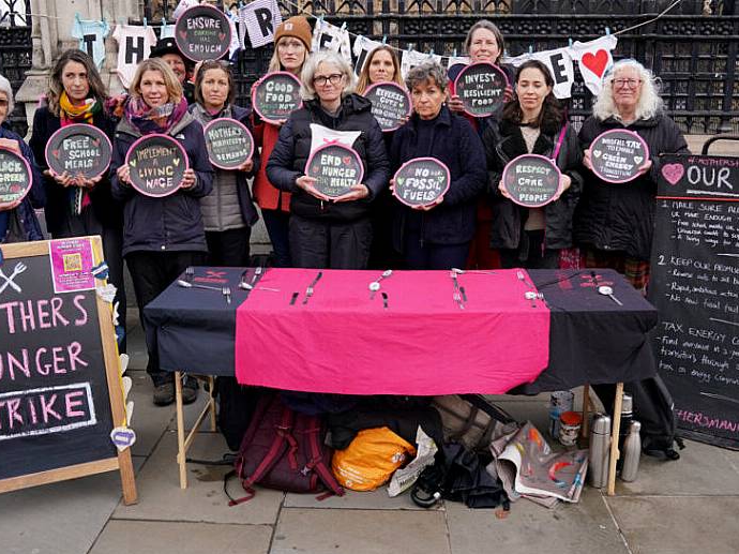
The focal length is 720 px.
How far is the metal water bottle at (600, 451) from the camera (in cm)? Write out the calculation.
Endpoints: (600, 413), (597, 488)
True size ≈ 37.4 cm
Size in the image = √((600 − 597)² + (488 − 413)²) = 75 px
Distance = focal length × true size / size in the image = 720 × 37.4 / 75 = 359.0 cm
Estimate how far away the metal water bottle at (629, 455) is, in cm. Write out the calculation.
Endpoints: (637, 421), (625, 482)
True size ≈ 31.2 cm
Size in the image = √((637 − 625)² + (482 − 421)²) = 62 px
Distance = focal length × true size / size in the image = 720 × 31.2 / 62 = 362.3 cm
